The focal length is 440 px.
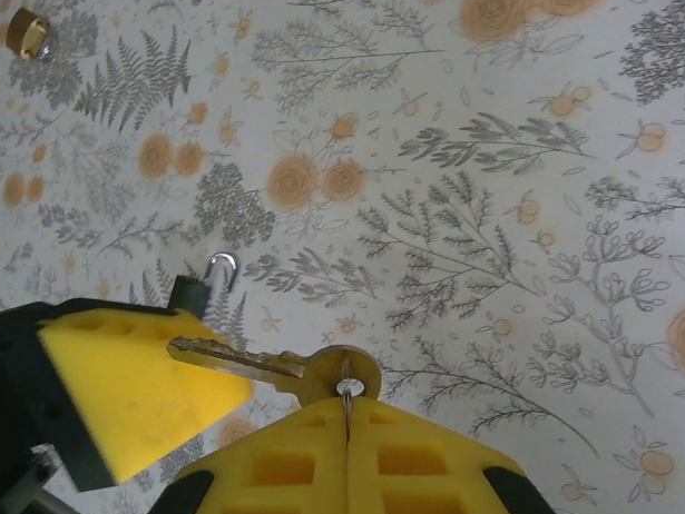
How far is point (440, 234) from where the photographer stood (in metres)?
0.27

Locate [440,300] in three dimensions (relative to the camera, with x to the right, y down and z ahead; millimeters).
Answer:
(59, 26, 262)

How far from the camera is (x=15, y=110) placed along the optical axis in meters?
0.48

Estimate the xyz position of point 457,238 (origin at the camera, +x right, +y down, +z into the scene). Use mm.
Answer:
(69, -11, 262)

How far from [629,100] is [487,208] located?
0.300ft

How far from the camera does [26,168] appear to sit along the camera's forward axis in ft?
1.52

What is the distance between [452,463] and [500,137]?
0.755 ft

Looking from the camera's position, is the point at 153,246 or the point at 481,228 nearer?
the point at 481,228

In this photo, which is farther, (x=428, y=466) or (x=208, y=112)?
(x=208, y=112)

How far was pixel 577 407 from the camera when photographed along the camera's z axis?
0.23 m

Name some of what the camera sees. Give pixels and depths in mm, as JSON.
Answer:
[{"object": "key", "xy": [274, 366], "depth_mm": 109}]

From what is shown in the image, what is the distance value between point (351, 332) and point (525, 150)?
0.15 metres

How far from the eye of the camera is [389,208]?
282mm

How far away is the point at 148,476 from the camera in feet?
1.14

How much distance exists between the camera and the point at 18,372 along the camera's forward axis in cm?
13.3

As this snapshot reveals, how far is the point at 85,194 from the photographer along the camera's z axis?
417 millimetres

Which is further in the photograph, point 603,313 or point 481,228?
point 481,228

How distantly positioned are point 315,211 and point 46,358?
19.8 cm
